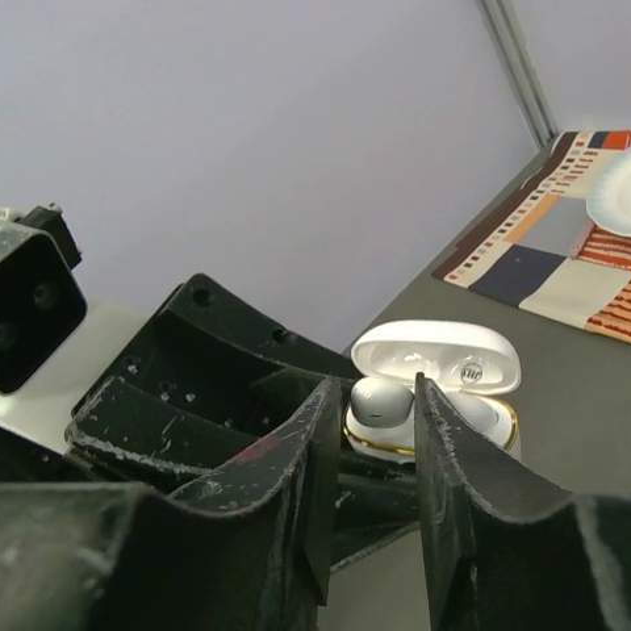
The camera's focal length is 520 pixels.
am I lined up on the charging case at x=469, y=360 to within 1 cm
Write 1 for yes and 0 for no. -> 0
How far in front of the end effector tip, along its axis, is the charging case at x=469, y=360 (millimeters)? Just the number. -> 8
